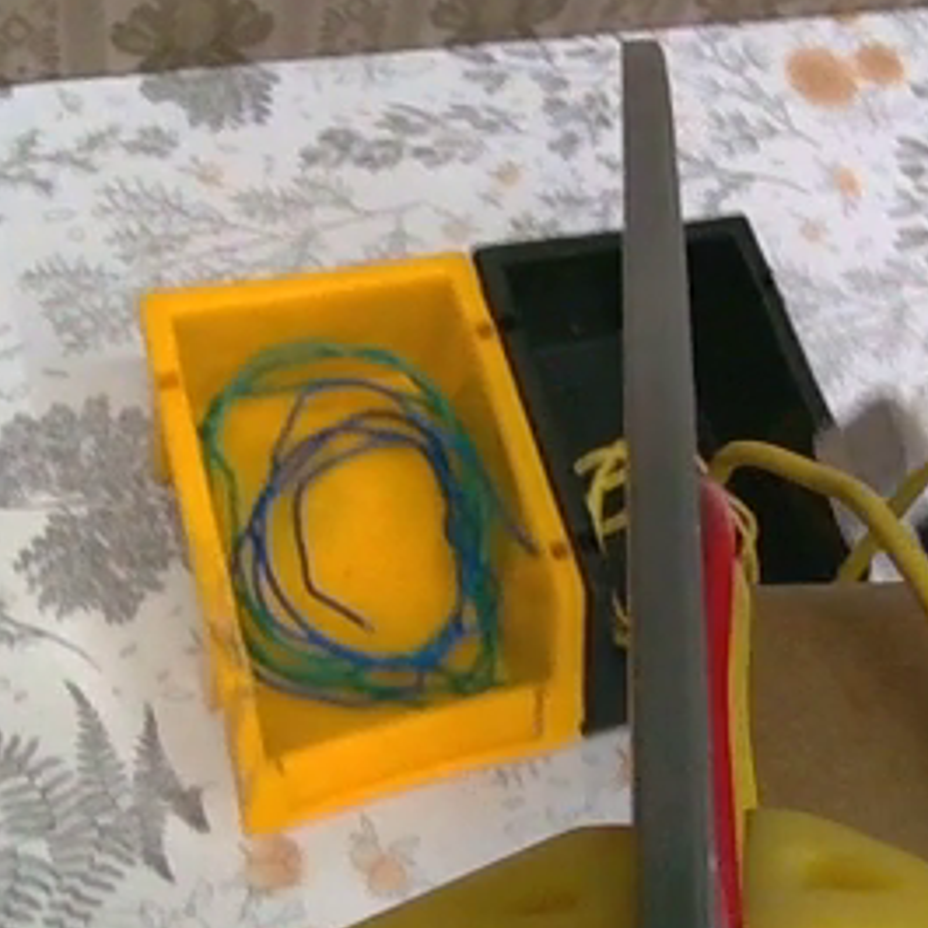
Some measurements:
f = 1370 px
Is the cardboard core at (891,744) supposed to come closer to the camera or go farther from the camera to get to the yellow bin at (306,754)? farther
Going by the photo, to move the cardboard core at (891,744) to where the yellow bin at (306,754) is, would you go right or left? left
With the gripper camera view in mind, would the yellow bin at (306,754) be narrower than 7 cm? Return a boolean. False
